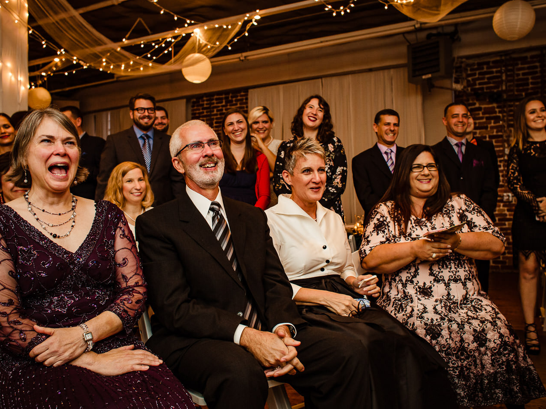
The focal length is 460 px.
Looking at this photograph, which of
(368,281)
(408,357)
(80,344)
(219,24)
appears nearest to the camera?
(80,344)

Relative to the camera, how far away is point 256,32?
758 cm

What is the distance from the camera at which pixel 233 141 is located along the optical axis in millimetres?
3803

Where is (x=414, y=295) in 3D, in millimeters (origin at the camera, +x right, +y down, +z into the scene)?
(729, 470, 2388)

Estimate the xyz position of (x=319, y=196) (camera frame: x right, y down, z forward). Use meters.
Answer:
(0.25, -0.04, 2.44)

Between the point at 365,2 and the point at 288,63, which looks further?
the point at 288,63

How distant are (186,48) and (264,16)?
5.60 feet

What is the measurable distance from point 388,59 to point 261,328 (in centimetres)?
675

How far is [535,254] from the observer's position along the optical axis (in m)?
3.55

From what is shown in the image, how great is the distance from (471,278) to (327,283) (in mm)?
769

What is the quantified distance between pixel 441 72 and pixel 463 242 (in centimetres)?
505

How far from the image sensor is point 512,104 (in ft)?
22.9

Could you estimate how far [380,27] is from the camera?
7.17m

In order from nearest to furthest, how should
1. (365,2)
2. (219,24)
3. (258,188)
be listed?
(258,188)
(219,24)
(365,2)

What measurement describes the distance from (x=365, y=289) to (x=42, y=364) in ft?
4.49

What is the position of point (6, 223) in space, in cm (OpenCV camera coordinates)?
(-91, 6, 159)

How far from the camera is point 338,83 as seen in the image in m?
8.23

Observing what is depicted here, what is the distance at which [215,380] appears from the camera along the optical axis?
1.53m

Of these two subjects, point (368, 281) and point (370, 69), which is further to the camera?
point (370, 69)

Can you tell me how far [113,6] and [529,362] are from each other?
6.18m

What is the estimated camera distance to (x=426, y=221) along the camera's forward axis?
99.5 inches

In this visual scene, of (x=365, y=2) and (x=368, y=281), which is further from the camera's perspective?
(x=365, y=2)

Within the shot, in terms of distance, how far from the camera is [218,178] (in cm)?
202
